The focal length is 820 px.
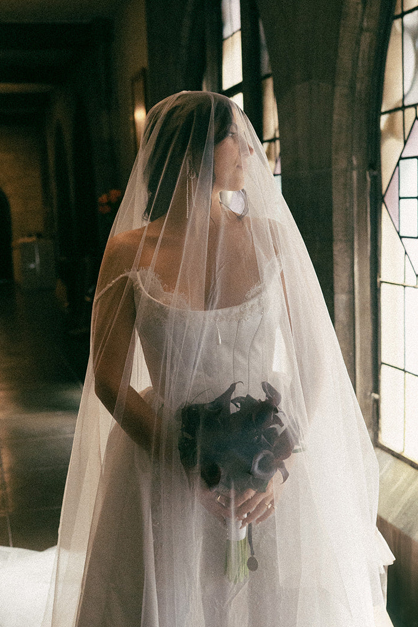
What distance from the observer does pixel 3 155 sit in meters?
18.3

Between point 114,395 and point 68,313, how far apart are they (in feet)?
28.6

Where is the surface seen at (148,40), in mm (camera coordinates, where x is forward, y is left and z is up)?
(6854, 495, 2239)

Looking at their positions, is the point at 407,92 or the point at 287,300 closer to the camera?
the point at 287,300

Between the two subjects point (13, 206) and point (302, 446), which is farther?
point (13, 206)

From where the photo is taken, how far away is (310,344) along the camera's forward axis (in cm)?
188

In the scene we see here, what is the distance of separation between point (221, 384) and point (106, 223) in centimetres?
713

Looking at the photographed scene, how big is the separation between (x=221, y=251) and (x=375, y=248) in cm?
161

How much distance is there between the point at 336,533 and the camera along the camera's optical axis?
5.88 feet

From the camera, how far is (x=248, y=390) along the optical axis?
5.78 ft

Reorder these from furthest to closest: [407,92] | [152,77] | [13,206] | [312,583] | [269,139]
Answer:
[13,206]
[152,77]
[269,139]
[407,92]
[312,583]

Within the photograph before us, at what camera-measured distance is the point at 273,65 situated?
380 centimetres

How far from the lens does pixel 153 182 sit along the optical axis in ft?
6.21

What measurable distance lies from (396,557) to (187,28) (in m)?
4.02

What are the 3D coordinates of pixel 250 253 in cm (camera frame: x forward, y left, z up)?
(183, -9, 13)

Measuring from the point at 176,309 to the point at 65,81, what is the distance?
38.6 ft

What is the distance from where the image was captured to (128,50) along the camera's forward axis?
8358 millimetres

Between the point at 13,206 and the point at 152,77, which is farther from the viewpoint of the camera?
the point at 13,206

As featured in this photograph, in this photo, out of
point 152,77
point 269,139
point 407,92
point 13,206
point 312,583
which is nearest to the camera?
point 312,583

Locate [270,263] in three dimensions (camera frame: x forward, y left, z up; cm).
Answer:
(182, -13, 11)

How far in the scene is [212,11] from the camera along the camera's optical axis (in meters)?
5.40

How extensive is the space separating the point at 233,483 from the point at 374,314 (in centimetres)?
176

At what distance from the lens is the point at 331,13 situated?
3186mm
